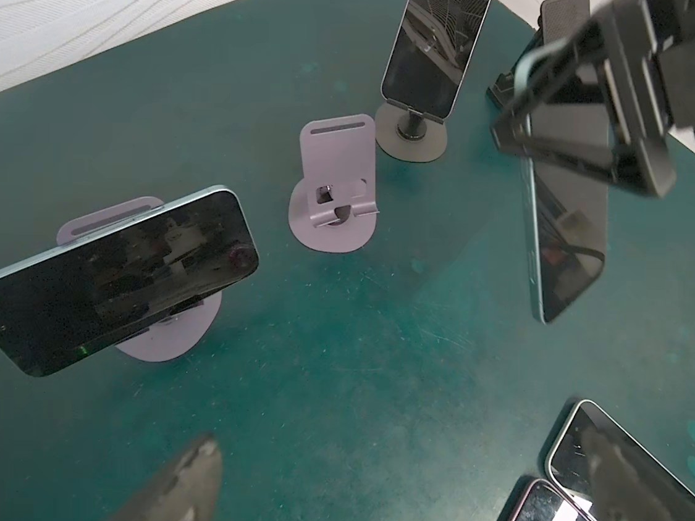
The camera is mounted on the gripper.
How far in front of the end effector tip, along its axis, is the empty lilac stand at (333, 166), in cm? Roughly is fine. 25 cm.
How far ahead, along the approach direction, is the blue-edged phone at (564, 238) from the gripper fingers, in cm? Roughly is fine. 14 cm.
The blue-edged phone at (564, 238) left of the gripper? No.
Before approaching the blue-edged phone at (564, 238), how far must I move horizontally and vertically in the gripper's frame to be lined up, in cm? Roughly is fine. 9 cm to the right, then 2 cm down.
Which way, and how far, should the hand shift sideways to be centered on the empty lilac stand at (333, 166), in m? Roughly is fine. 0.05 m to the left.
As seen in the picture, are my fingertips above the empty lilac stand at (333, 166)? No.
